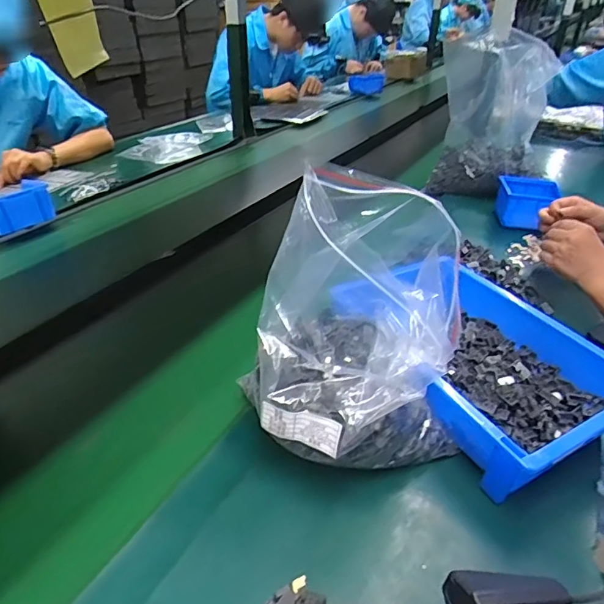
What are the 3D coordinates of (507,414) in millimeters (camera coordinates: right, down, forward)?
(204, 112, 477)

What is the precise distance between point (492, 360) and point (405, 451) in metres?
0.187

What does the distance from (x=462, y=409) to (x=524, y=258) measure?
515 millimetres

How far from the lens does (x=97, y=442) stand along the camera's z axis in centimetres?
50.2

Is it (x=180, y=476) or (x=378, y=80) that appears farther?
(x=378, y=80)

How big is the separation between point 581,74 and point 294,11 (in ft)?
3.759

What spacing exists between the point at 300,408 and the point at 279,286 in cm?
10.5

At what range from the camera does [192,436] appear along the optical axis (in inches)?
19.25

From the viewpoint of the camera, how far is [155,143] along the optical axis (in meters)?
1.384

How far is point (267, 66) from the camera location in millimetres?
2211

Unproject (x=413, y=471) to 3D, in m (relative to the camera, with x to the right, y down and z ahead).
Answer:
(0.111, 0.168, 0.478)

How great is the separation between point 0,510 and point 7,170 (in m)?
0.970

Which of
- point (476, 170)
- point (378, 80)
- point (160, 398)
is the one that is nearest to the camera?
point (160, 398)

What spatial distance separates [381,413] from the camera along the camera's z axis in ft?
1.369

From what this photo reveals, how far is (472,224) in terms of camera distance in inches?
43.58

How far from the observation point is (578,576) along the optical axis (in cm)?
39.0

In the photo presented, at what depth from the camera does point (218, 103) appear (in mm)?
2132

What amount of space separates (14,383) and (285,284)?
0.411 metres

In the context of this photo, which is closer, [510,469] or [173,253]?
[510,469]

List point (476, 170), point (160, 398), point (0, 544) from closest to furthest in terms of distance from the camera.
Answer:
point (0, 544)
point (160, 398)
point (476, 170)

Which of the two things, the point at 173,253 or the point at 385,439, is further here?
the point at 173,253

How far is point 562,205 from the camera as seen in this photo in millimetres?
815

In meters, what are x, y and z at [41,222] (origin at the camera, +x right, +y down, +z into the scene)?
(-0.503, -0.153, 0.929)
